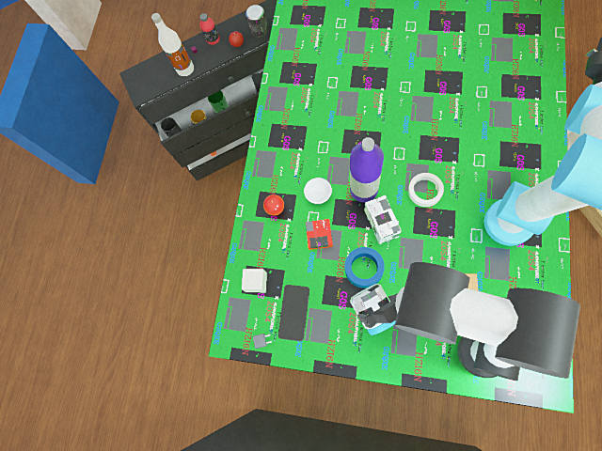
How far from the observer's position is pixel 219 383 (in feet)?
7.088

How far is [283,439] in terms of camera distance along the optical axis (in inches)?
59.26

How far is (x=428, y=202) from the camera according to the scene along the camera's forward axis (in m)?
1.316

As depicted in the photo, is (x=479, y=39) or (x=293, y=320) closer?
(x=293, y=320)

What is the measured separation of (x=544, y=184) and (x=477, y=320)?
414 mm

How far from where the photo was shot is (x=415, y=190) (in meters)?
1.356

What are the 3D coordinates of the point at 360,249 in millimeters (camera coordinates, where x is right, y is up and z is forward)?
(173, -69, 1273)

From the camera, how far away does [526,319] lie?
637 millimetres

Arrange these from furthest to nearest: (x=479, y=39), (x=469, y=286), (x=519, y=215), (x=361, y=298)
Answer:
(x=479, y=39) → (x=469, y=286) → (x=519, y=215) → (x=361, y=298)

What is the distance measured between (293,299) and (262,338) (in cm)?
14.1

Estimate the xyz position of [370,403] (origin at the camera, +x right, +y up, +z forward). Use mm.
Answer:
(325, -837, 2063)

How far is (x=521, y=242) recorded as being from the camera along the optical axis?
4.132 ft

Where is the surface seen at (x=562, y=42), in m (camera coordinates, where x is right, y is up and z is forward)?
(0.863, 0.603, 1.448)

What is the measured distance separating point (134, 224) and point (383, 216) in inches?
65.43

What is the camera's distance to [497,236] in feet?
4.123

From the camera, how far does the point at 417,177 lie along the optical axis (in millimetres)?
1343

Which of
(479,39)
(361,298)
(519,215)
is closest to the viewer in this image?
(361,298)

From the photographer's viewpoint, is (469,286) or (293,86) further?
(293,86)

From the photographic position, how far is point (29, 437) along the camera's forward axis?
2.183 m

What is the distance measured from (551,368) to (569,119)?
647 mm

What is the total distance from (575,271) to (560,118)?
1.079m

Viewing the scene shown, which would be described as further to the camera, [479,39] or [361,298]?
[479,39]

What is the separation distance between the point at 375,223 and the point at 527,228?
1.292 feet
